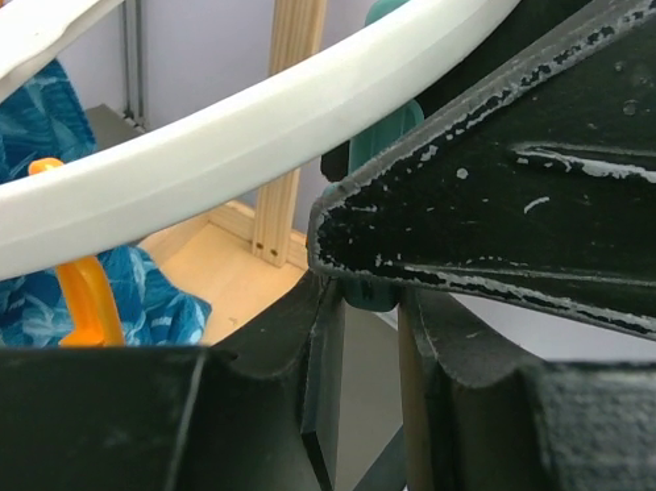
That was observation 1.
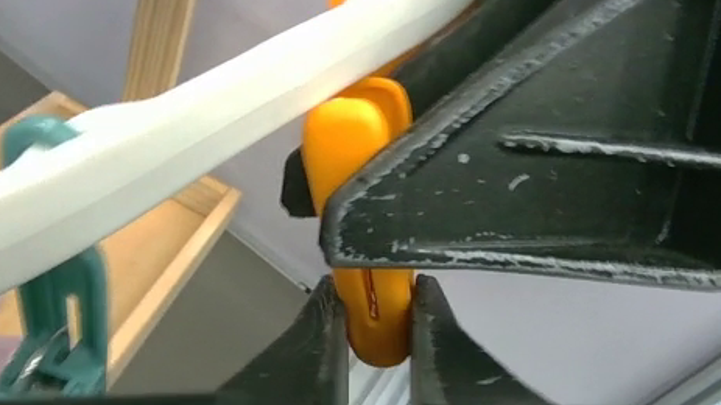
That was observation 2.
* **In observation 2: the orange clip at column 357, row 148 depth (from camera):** 107 mm
